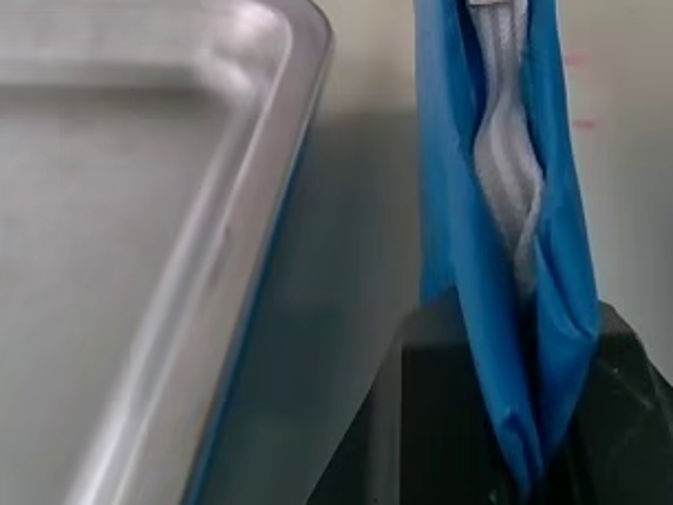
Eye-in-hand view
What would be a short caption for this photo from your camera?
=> Gripper holding blue material by a metal tray
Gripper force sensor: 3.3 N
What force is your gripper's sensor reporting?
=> My gripper's force sensor is reporting 3.3 N.
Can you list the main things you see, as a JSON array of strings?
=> ["metal tray", "blue folded item with a whitish woven strip", "dark gripper", "pale work surface"]
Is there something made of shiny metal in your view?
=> Yes, there is.
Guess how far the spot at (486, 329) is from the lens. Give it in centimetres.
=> 7.2
